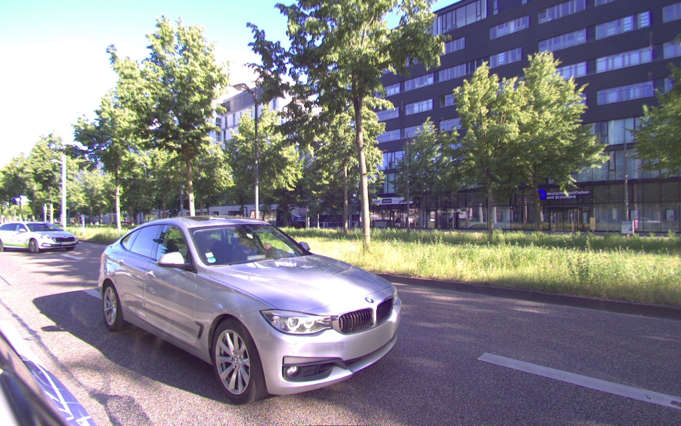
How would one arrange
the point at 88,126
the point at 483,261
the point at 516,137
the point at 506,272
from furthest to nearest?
the point at 88,126
the point at 516,137
the point at 483,261
the point at 506,272

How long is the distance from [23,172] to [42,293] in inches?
1810

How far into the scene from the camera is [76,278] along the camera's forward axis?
9.18 meters

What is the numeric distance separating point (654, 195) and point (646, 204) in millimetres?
1004

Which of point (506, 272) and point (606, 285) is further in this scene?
point (506, 272)

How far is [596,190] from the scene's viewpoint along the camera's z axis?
35.9m

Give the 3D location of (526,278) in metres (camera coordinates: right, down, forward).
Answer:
(3.59, 1.21, 6.65)

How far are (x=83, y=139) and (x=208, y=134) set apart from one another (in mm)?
11408

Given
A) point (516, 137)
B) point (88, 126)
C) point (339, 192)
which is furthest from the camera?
point (339, 192)

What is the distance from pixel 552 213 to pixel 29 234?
154 ft

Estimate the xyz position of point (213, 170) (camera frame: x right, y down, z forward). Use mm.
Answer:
(-12649, -4154, 36696)

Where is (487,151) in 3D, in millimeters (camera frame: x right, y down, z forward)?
(7931, -3079, 18469)

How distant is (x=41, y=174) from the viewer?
3406 centimetres

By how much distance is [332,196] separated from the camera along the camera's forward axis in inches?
1574

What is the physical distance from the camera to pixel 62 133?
37190 millimetres

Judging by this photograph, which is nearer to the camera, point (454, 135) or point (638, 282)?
point (638, 282)

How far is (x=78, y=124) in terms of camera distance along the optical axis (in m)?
21.8

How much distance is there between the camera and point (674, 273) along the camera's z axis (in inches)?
230

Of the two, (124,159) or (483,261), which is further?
(124,159)

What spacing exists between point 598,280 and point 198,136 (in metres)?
14.8

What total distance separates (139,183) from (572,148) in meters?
51.2

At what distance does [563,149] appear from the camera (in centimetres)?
2480

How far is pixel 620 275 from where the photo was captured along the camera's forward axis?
6.04m
